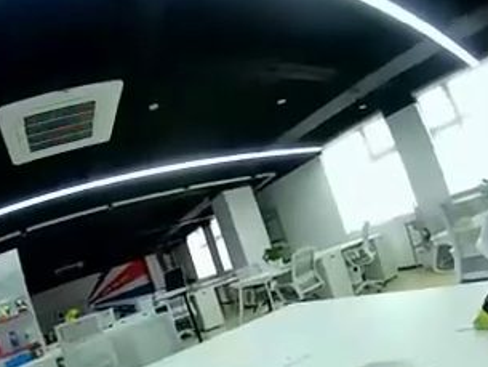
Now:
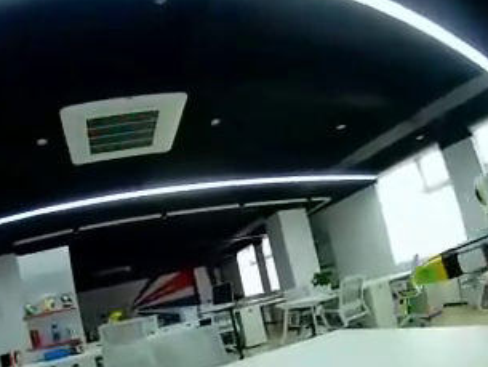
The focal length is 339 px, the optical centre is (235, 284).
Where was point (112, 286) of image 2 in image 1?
[65, 284]
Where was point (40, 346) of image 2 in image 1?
[1, 355]
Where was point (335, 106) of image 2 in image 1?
[274, 82]
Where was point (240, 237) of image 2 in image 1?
[188, 221]
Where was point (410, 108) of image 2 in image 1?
[351, 78]
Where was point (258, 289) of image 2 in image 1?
[210, 270]
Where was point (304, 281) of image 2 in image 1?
[256, 258]
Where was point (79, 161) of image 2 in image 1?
[19, 160]
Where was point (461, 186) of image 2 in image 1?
[407, 152]
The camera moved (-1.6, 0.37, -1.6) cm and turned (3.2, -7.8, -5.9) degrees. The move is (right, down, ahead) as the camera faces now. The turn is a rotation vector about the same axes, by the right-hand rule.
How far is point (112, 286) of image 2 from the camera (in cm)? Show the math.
Same point in image 1: (65, 284)
Lens distortion: too large to triangulate
Estimated depth ≈ 517.5 cm
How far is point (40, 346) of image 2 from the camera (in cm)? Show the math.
Same point in image 1: (1, 355)
Lens distortion: too large to triangulate
Estimated depth ≈ 349.6 cm
